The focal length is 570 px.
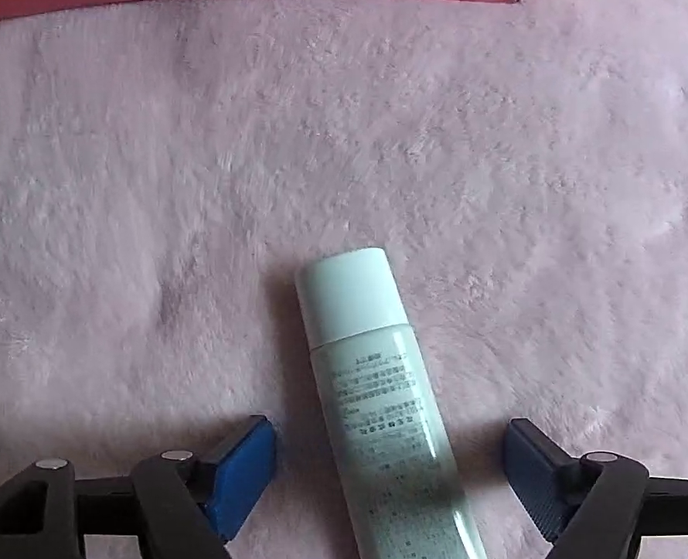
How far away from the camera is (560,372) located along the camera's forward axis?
11.7 centimetres

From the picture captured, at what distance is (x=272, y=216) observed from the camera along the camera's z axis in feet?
0.422

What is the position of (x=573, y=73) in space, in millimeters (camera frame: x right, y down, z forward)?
(61, -56, 141)

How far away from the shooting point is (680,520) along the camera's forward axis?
72 millimetres

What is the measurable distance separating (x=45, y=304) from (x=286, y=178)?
2.52 inches

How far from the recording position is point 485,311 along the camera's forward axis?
0.121 metres

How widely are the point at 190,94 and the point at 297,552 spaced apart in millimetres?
110

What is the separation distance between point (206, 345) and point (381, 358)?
0.132ft

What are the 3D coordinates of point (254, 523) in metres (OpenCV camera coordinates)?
(-0.019, 0.049, 0.110)

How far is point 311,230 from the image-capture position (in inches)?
5.02

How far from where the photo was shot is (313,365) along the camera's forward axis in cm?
11.3

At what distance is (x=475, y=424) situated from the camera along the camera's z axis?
11.4 centimetres

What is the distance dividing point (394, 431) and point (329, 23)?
0.108 metres

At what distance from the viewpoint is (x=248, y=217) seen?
128 millimetres

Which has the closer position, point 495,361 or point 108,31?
point 495,361

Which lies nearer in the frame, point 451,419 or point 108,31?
point 451,419

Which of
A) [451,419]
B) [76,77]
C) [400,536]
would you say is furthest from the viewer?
[76,77]

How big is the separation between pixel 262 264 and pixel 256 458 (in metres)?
0.043

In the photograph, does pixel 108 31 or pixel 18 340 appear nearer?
pixel 18 340

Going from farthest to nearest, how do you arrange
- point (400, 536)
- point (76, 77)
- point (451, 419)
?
point (76, 77), point (451, 419), point (400, 536)

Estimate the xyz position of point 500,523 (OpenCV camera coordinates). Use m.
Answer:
(0.031, 0.049, 0.106)

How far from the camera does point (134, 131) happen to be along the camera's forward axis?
13.5 cm

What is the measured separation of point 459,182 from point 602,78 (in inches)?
2.19
